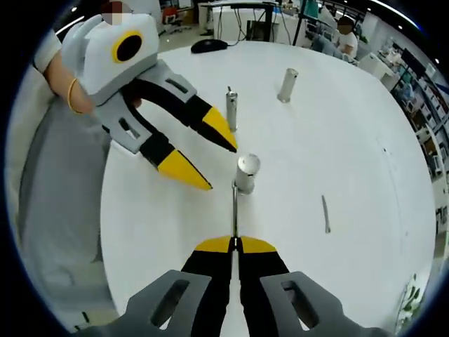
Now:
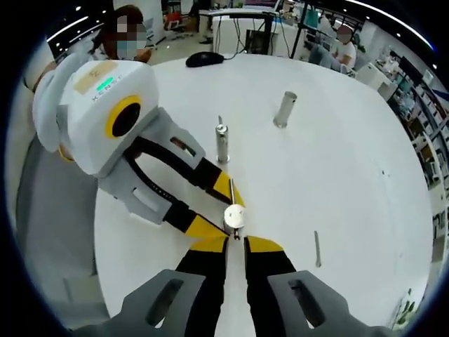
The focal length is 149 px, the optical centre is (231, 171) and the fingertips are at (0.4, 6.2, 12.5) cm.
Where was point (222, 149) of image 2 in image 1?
[231, 114]
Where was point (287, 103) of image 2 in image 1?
[289, 78]
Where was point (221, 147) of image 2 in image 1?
[230, 113]
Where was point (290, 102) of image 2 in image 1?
[292, 78]
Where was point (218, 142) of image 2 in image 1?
[228, 107]
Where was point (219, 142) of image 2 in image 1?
[229, 106]
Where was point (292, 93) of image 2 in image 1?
[293, 69]
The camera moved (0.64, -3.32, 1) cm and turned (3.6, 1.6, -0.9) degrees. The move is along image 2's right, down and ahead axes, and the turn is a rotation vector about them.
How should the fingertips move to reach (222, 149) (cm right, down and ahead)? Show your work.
Same point in image 1: (231, 114)
Lens distortion: small
Without the rotation = (231, 114) rotated by (-3.6, -1.6, 0.9) degrees = (228, 124)
Disparity in y = 124 − 149 = -25 px
Pixels from centre = 124 − 171 = -47 px
Depth = (focal length × move down − pixels from centre × move ahead) ÷ disparity = (149 × (-3.32) − (-47) × 1) ÷ (-25) = (-494.68 − (-47)) ÷ (-25) = -447.68 ÷ (-25) = 17.9 cm
Right of the camera = (x − centre x) × depth ÷ focal length = (222 − 231) × 17.9 ÷ 149 = -1.1 cm
Down from the camera = (y − centre y) × depth ÷ focal length = (149 − 171) × 17.9 ÷ 149 = -2.6 cm
From the fingertips = (right, down, depth) − fingertips = (-1.1, -2.6, 17.9) − (0.4, 6.2, 12.5) = (-1.5, -8.8, 5.4) cm
Between the fingers? no
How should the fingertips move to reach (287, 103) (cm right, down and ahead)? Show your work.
Same point in image 1: (289, 78)
Lens distortion: too large to triangulate
Depth ≈ 19.2 cm
Right of the camera ≈ 8.3 cm
Down from the camera ≈ -10.1 cm
From the fingertips = (right, down, depth) − fingertips = (8.3, -10.1, 19.2) − (0.4, 6.2, 12.5) = (7.9, -16.3, 6.7) cm
Between the fingers? no
